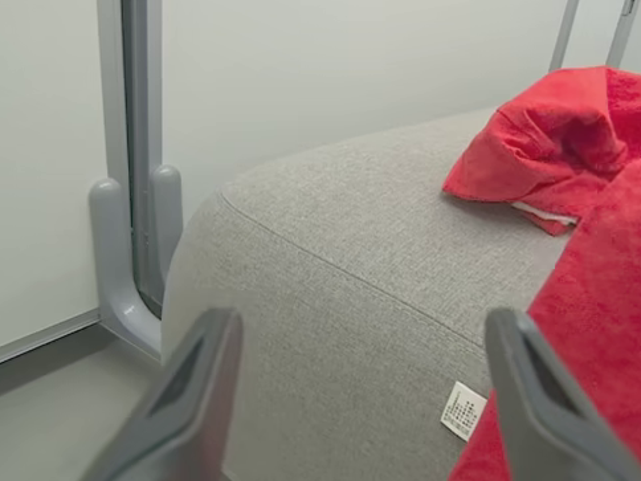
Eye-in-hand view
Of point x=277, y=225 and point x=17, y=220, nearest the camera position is point x=277, y=225.
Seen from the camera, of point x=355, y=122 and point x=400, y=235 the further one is point x=355, y=122.
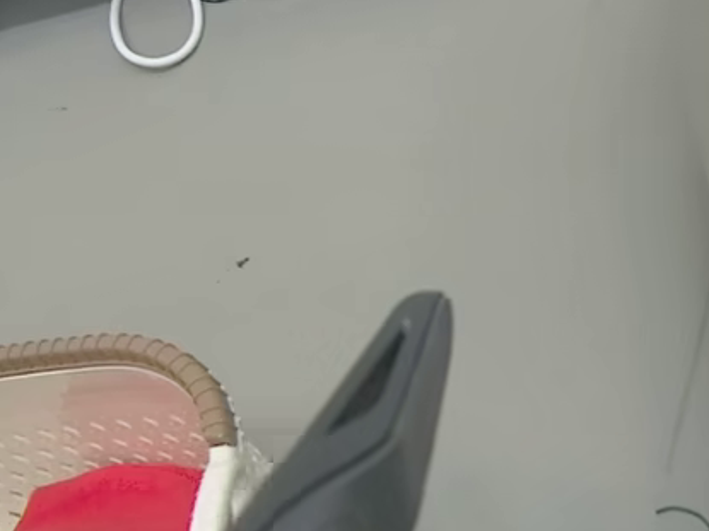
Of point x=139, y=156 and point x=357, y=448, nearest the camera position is point x=357, y=448.
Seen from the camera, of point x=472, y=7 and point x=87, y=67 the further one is point x=87, y=67.
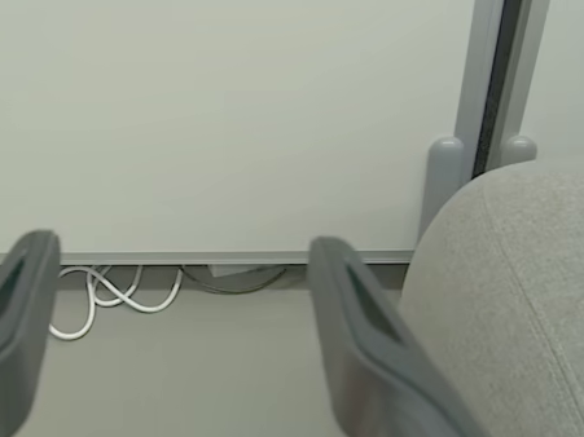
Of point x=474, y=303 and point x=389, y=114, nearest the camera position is point x=474, y=303.
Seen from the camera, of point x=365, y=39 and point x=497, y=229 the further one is point x=365, y=39.
